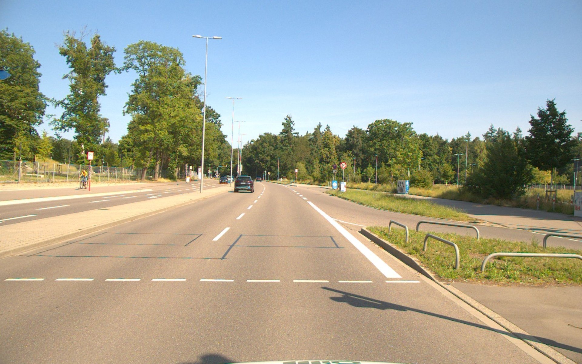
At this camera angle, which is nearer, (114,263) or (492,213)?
(114,263)

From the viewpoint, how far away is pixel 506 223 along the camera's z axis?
19.6 metres

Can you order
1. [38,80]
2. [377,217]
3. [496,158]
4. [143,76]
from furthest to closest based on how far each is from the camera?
[143,76], [38,80], [496,158], [377,217]

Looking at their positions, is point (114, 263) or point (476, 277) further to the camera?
point (114, 263)

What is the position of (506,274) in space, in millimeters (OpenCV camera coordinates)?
(3410, 1473, 7933)

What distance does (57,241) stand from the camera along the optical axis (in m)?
11.2

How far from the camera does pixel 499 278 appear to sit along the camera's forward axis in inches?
306

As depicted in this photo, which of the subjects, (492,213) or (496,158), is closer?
(492,213)

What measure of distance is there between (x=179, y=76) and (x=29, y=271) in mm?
73676

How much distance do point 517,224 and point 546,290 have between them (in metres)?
13.4

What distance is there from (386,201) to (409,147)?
2570 cm

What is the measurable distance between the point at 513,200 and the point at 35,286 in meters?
28.5

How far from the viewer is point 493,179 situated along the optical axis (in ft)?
110

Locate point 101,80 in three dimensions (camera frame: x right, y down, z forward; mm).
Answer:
(-30699, -14911, 77461)

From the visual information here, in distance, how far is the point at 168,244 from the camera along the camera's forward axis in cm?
1119

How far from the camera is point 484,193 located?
36163mm

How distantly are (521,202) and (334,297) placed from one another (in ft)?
86.1

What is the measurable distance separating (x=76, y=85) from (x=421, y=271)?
231 ft

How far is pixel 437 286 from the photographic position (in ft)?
23.5

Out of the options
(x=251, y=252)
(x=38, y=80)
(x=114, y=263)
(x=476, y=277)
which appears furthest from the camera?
(x=38, y=80)

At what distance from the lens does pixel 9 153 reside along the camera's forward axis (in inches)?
2616

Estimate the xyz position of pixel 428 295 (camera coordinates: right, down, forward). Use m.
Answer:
(1.80, 1.49, 6.61)

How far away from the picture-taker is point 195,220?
664 inches
